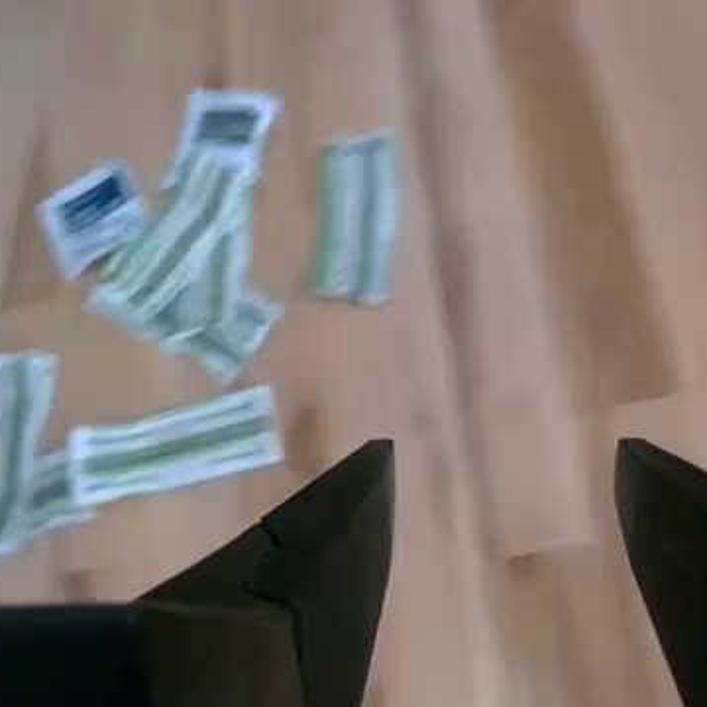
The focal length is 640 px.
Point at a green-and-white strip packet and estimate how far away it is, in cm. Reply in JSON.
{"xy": [209, 440], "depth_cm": 27.5}
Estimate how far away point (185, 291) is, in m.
0.294
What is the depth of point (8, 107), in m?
0.343
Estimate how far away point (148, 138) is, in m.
0.322
